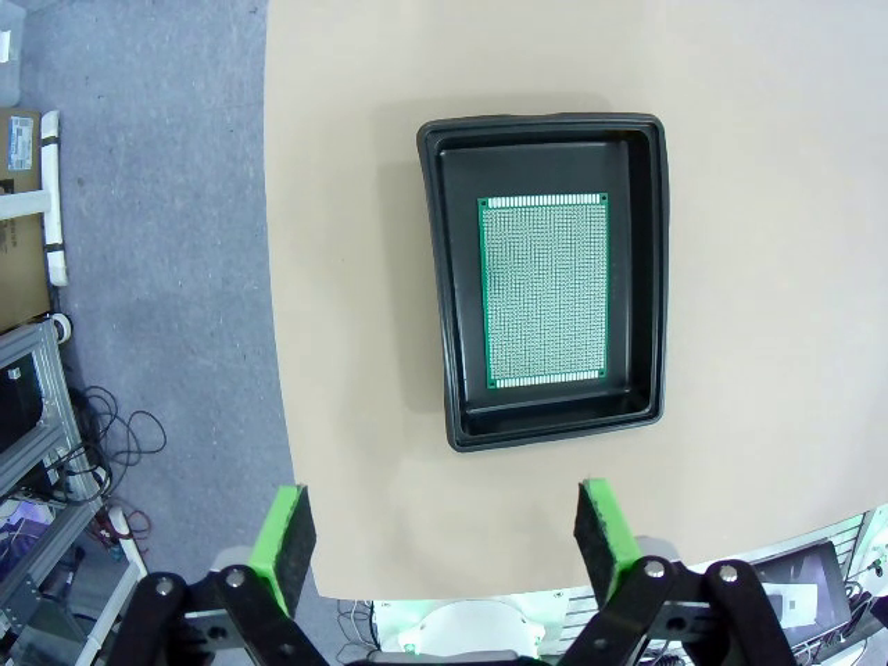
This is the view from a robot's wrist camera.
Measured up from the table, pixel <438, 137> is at 0.03 m.
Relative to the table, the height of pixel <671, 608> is 0.23 m.
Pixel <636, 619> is 0.23 m above the table.
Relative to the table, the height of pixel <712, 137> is 0.00 m.
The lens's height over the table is 0.29 m.
